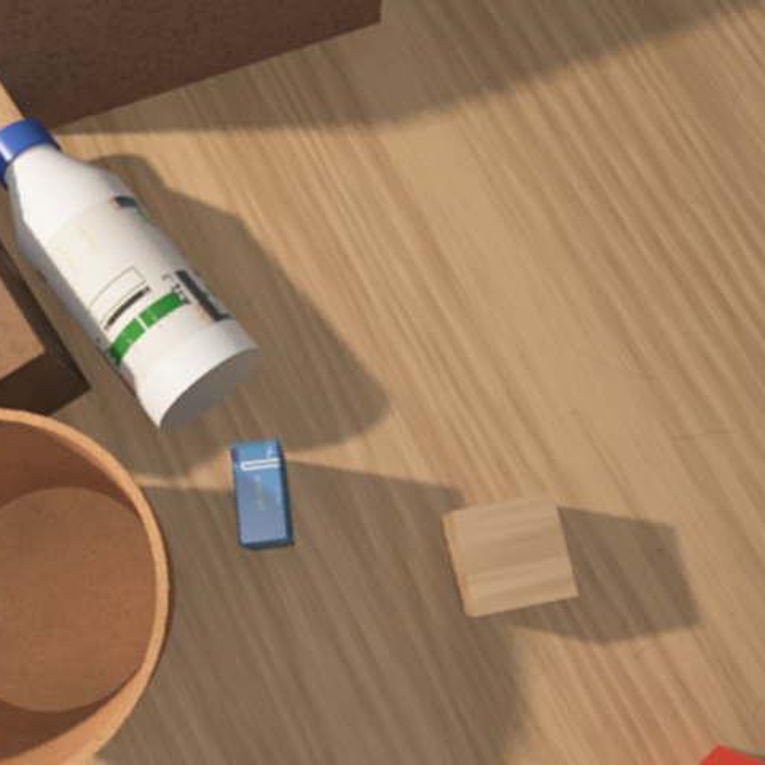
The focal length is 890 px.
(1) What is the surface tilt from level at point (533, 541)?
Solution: 0 deg
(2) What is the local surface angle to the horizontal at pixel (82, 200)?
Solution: 15 deg
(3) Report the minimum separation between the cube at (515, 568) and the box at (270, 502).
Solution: 62 mm
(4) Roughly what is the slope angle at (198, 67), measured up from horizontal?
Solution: 90 deg
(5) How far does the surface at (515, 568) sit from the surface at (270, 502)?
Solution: 95 mm
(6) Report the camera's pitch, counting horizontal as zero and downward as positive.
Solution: 77 deg
